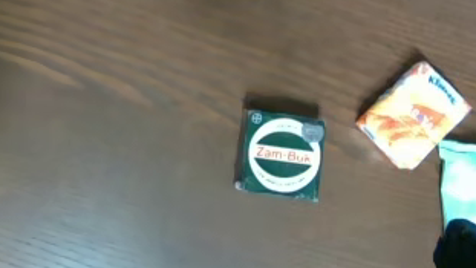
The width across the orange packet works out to 2.9 in.
